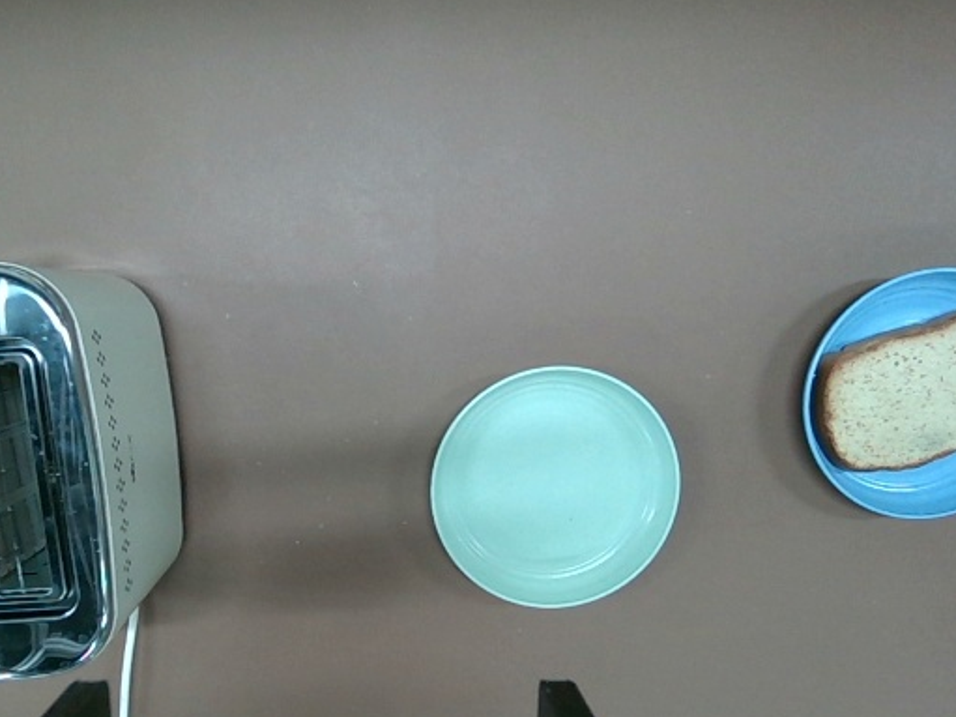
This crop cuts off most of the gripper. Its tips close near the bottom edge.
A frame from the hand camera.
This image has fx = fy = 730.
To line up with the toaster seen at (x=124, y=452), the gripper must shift left.
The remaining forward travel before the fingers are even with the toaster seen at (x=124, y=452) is 30.2 cm.
